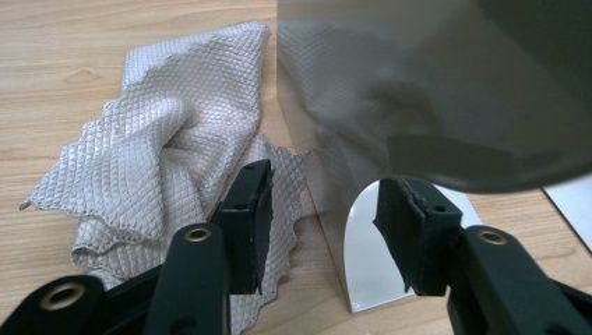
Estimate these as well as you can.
Measure the straight-line distance from the wooden counter at pixel column 63, row 42 to point column 134, row 143.
Answer: The vector from the wooden counter at pixel column 63, row 42 to point column 134, row 143 has a length of 14.3 cm.
Is it the wooden counter at pixel column 63, row 42 or point column 313, row 218 that's farther from the camera?
Answer: Between the wooden counter at pixel column 63, row 42 and point column 313, row 218, the one lying at greater depth is the wooden counter at pixel column 63, row 42.
which is deeper point column 78, row 120 or point column 134, row 218
Answer: Measured from the camera, the farther of point column 78, row 120 and point column 134, row 218 is point column 78, row 120.
Which is farther out, point column 134, row 143 or point column 197, row 119?
Answer: Between point column 134, row 143 and point column 197, row 119, the more distant from the lens is point column 197, row 119.
I'd like the distance from the camera to point column 180, row 168.
Answer: Point column 180, row 168 is at a depth of 14.3 cm.
Point column 165, row 207 is how far from point column 78, row 120?
Answer: Taking depth into account, point column 78, row 120 and point column 165, row 207 are 9.8 cm apart.
what's the real distance point column 134, row 218 to point column 313, row 218
Answer: distance from point column 134, row 218 to point column 313, row 218 is roughly 8.3 cm
